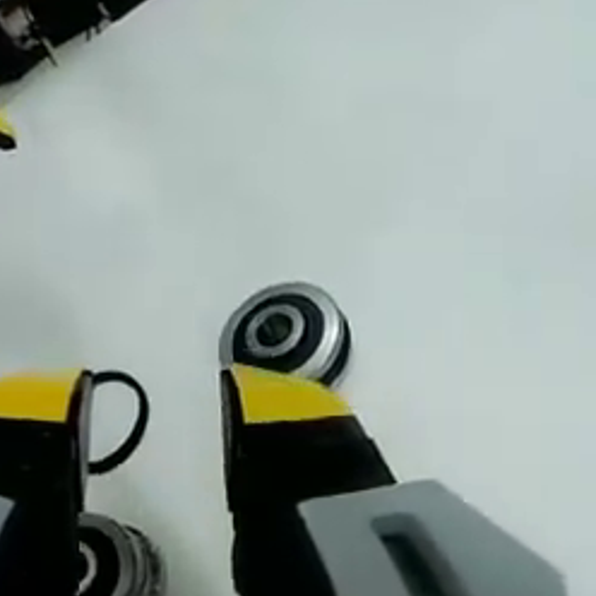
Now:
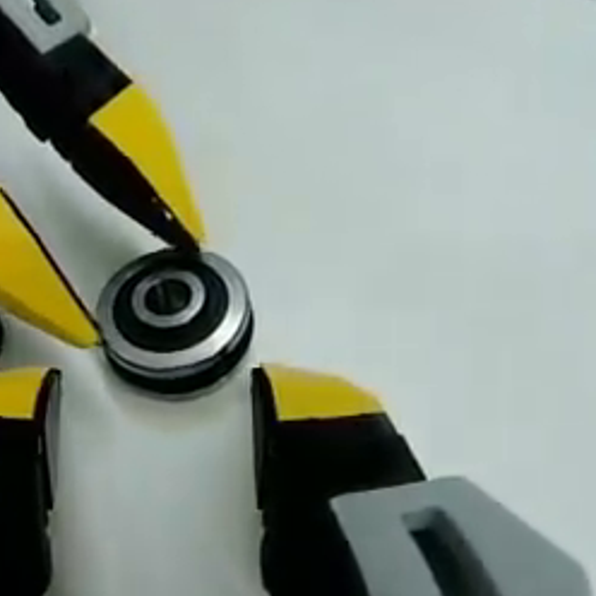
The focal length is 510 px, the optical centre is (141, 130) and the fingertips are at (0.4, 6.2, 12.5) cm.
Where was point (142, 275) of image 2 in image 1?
[251, 315]
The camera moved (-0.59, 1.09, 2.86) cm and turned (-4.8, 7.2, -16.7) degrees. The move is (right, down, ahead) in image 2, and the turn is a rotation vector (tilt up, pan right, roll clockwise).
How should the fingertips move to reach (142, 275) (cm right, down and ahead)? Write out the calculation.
Match in image 1: (251, 315)
Lens distortion: too large to triangulate
Depth by eye ≈ 13.5 cm
Right of the camera = (x - centre x) × depth / focal length = (142 - 141) × 13.5 / 510 = 0.0 cm
Down from the camera = (y - centre y) × depth / focal length = (275 - 130) × 13.5 / 510 = 3.8 cm
From the fingertips = (right, down, depth) - fingertips = (0.0, 3.8, 13.5) - (0.4, 6.2, 12.5) = (-0.4, -2.4, 1.0) cm
Would closing now pinch that exact spot? no
